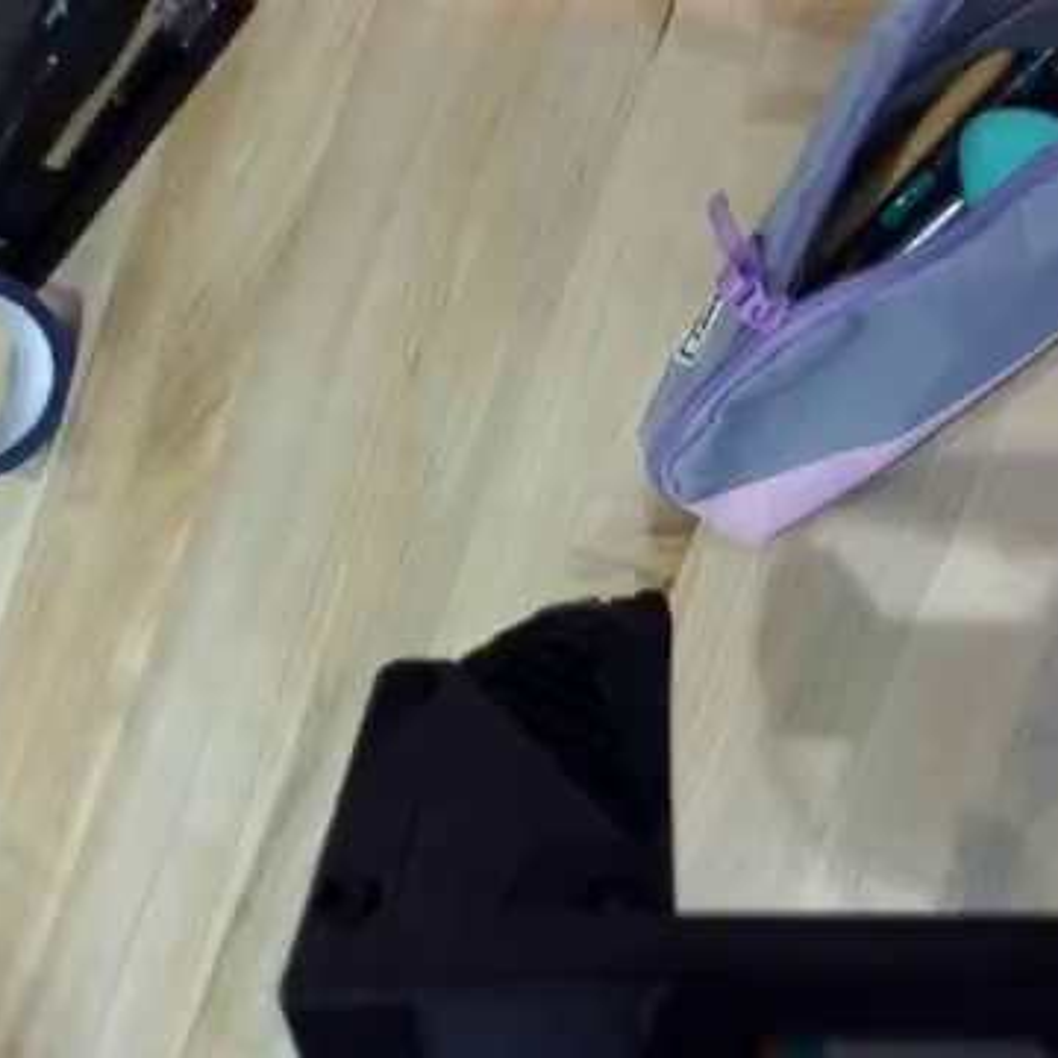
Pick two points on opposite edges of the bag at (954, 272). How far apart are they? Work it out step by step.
Real size ≈ 9.8 cm
Edges: (808, 139), (1041, 350)
Size in the image = √((1041 - 808)² + (350 - 139)²) = 314 px
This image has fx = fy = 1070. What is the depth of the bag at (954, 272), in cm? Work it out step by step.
Depth = focal length × real size / size in the image = 1070 × 9.8 / 314 = 33.4 cm
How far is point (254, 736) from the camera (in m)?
0.485
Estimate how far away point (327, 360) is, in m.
0.479
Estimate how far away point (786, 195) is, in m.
0.326
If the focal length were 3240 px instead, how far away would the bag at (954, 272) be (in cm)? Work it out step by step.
Depth = focal length × real size / size in the image = 3240 × 9.8 / 314 = 101.1 cm
